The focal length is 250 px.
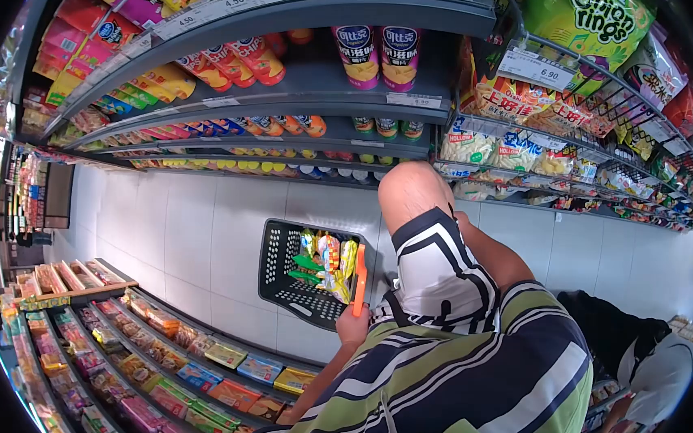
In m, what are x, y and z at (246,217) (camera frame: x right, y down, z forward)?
(-0.693, 0.010, 1.642)

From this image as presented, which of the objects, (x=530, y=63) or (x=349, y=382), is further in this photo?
(x=349, y=382)

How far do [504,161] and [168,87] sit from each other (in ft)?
3.235

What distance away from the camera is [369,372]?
342mm

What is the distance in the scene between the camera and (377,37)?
321 mm

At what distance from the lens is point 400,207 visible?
1.375ft

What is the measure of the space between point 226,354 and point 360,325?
4.312 ft

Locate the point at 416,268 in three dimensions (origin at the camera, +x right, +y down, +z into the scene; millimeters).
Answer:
(127, 95, 437)

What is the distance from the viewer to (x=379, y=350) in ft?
1.277

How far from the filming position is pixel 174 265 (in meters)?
1.788

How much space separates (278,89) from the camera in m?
0.496

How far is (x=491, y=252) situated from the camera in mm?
472

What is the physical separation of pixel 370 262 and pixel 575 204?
54.19 inches

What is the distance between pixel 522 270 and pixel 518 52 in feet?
1.327

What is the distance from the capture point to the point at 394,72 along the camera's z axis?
0.371 meters

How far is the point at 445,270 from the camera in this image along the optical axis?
416mm

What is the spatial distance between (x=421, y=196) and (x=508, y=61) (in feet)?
0.863

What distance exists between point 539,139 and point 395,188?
34.5 centimetres

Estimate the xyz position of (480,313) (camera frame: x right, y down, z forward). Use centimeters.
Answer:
(26.1, 19.2, 41.3)
